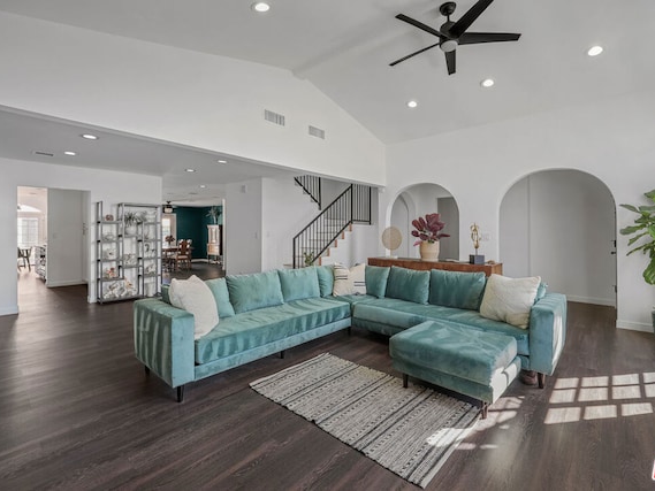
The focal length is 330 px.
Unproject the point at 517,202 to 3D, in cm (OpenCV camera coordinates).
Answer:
(400, -89, 688)

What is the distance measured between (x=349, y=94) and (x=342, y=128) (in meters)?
0.68

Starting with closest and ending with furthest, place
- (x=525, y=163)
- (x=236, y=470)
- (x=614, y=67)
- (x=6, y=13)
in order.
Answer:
(x=236, y=470)
(x=6, y=13)
(x=614, y=67)
(x=525, y=163)

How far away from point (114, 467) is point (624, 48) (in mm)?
6140

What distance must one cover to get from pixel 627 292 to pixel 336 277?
13.4ft

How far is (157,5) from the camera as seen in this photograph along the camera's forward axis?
10.3ft

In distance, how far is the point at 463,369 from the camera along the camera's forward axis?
2448 millimetres

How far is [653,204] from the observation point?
4.30 meters

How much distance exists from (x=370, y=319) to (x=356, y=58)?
11.9 feet

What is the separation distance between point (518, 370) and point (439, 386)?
682 millimetres

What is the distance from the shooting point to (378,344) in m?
4.02

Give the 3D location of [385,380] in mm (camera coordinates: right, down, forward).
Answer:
(530, 1227, 3033)

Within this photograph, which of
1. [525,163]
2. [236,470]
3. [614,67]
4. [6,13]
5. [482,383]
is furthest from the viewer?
[525,163]

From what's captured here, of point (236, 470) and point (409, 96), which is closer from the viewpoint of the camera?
point (236, 470)

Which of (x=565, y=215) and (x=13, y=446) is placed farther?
(x=565, y=215)

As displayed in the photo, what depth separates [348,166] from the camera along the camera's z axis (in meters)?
6.45

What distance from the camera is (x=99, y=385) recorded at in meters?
3.03

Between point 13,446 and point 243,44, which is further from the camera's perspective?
point 243,44

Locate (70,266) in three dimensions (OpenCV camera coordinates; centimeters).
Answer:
(-640, 52, 862)

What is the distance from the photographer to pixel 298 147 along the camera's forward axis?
5.59 metres

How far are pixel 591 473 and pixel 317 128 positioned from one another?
5.54m

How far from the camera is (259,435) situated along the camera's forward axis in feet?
7.49

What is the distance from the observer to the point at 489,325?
10.5 ft
